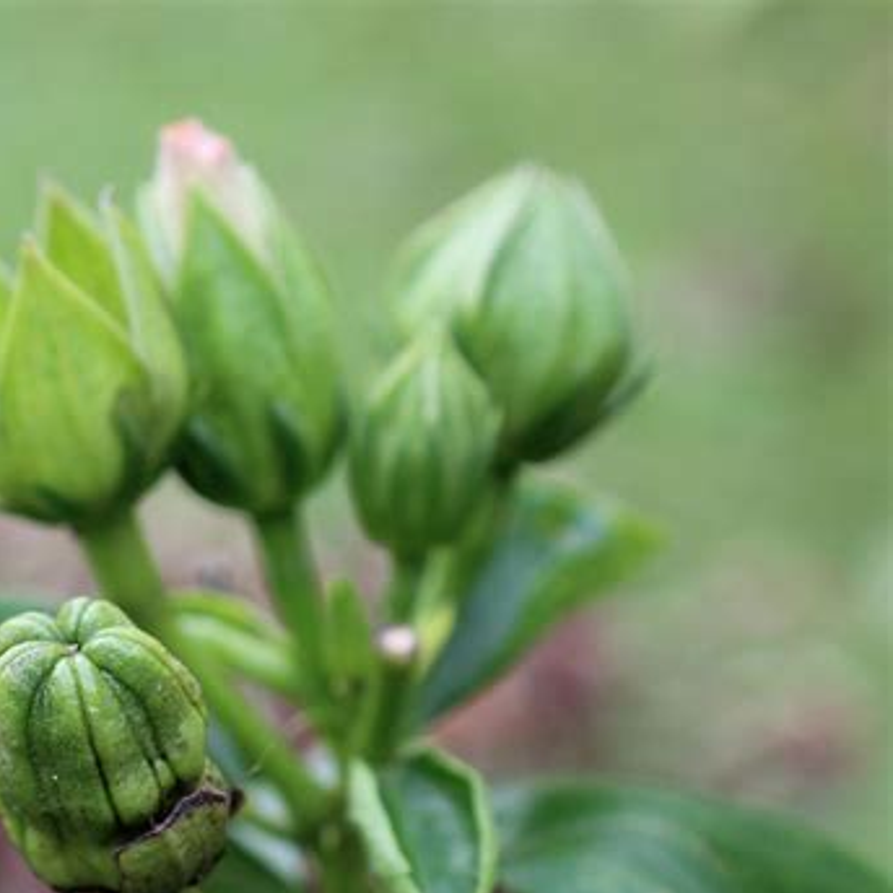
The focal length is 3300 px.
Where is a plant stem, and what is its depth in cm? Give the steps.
Pixel: (224, 702)
Edge pixels: (94, 528), (318, 821)
Size in the image = sqrt((318 - 94)^2 + (821 - 528)^2) = 369 px
Actual size: about 2.4 cm
Distance = focal length * actual size / size in the image = 3300 * 2.4 / 369 = 21.5 cm
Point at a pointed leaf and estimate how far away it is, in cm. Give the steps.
Pixel: (63, 385)
Edge pixels: (32, 245), (79, 502)
Size in the image = sqrt((79 - 32)^2 + (502 - 245)^2) = 261 px
Actual size: about 1.6 cm
Distance = focal length * actual size / size in the image = 3300 * 1.6 / 261 = 20.2 cm
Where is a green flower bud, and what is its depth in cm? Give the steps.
Pixel: (245, 325)
Edge pixels: (193, 123), (286, 507)
Size in the image = sqrt((286 - 193)^2 + (507 - 123)^2) = 395 px
Actual size: about 2.5 cm
Distance = focal length * actual size / size in the image = 3300 * 2.5 / 395 = 20.9 cm
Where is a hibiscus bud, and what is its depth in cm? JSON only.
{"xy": [50, 362], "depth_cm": 20.0}
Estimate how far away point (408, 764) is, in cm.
21.7
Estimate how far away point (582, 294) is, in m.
0.215
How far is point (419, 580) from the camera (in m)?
0.226
